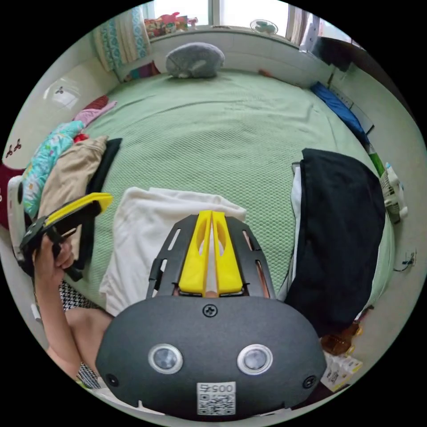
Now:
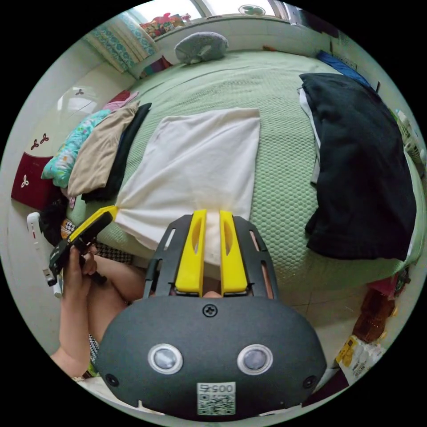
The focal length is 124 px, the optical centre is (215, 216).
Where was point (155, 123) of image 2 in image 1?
[123, 181]
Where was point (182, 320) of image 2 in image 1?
on the gripper
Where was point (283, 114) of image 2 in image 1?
[271, 214]
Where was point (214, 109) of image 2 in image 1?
[194, 184]
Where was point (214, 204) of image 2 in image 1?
hidden
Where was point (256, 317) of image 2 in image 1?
on the gripper
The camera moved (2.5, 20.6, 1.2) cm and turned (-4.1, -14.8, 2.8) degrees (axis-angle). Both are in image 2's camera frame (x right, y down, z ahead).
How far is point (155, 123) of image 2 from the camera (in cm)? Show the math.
Same point in image 1: (123, 181)
Lens distortion: too large to triangulate
Depth ≈ 33.7 cm
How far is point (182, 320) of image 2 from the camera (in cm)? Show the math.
Same point in image 1: it moves with the camera, so can't triangulate
Depth ≈ 4.0 cm
